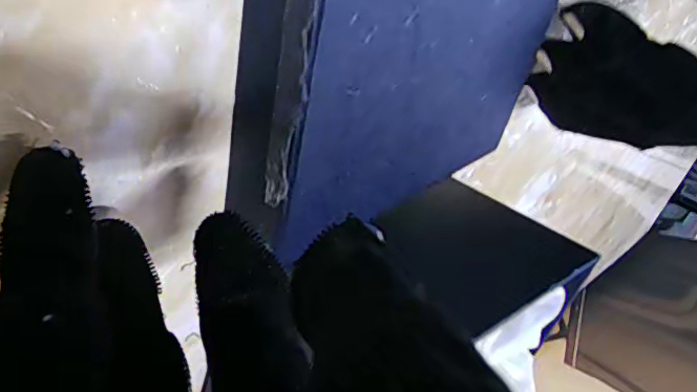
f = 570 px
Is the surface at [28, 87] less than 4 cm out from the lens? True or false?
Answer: False
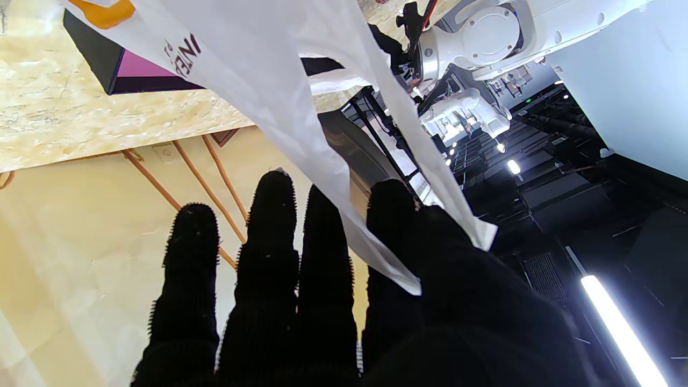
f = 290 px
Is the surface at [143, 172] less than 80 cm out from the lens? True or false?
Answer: True
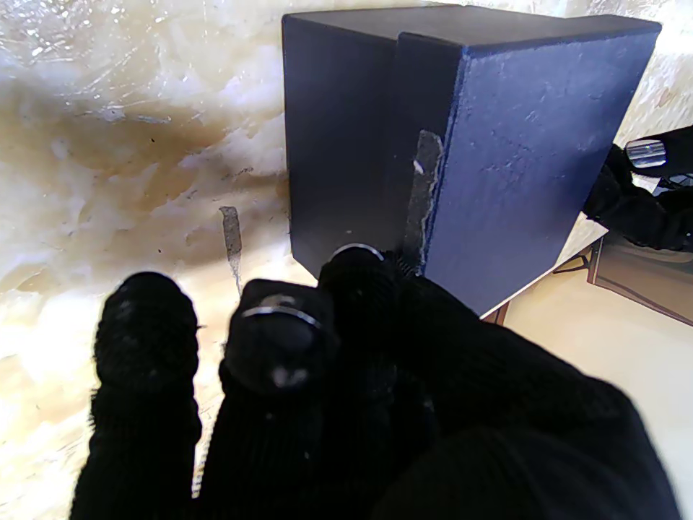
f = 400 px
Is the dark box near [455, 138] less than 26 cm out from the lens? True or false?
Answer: True
